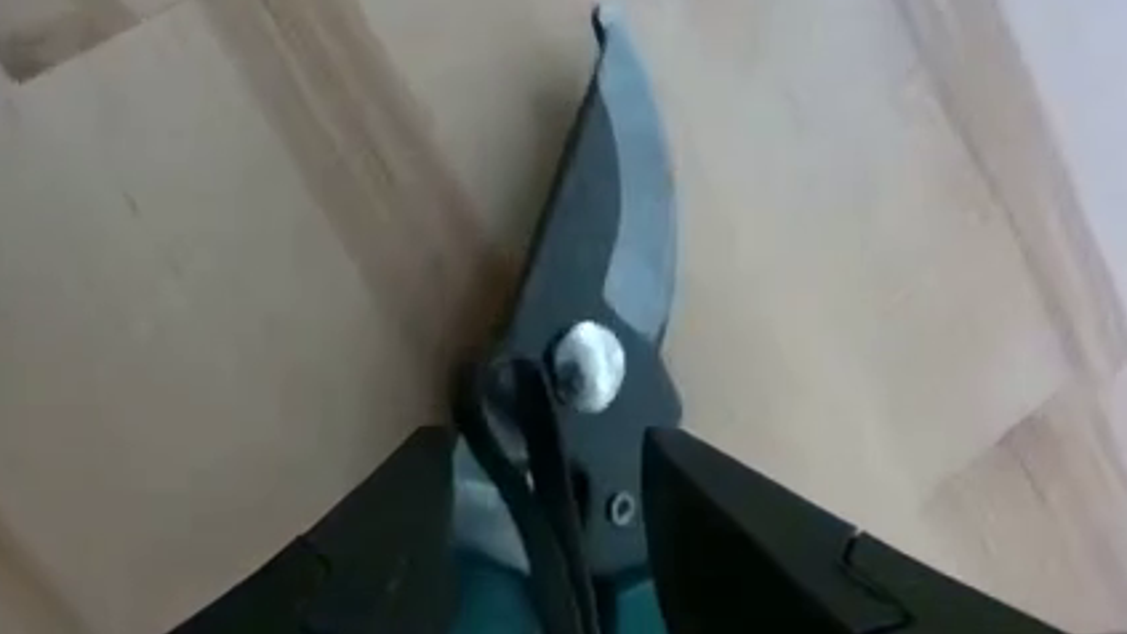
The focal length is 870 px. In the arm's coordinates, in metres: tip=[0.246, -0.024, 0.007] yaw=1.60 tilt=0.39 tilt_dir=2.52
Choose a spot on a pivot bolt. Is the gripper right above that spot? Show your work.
Pivot bolt: at (590, 366)
Where the gripper would land: (550, 461)
Offset right in the picture ≈ 0.006 m
Offset up in the picture ≈ 0.012 m
Picture right, in the arm's axes = (cos(yaw), sin(yaw)) = (cos(1.60), sin(1.60)) = (-0.029, 1.000)
Picture up, in the arm's axes = (-sin(yaw), cos(yaw)) = (-1.000, -0.029)
Move = offset right × picture right + offset up × picture up = 0.006 × (-0.029, 1.000) + 0.012 × (-1.000, -0.029) = (-0.012, 0.006) m
New position = tip + move = (0.246, -0.024) + (-0.012, 0.006) = (0.234, -0.018) m
Distance to move = √((-0.012)² + 0.006²) = 0.013 m
Lined up (within 0.02 m)? 0.013 < 0.02, so yes
